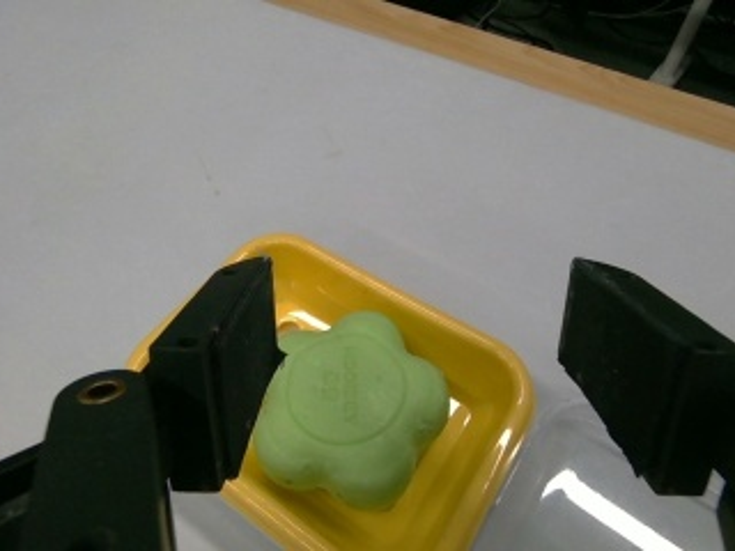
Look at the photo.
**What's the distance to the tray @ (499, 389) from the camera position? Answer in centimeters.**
17.4

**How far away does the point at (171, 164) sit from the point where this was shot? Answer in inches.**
11.5

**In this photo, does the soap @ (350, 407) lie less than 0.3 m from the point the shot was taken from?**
Yes

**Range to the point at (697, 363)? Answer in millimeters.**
68

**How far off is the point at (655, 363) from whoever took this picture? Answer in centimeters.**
7.4

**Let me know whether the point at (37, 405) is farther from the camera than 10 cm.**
Yes

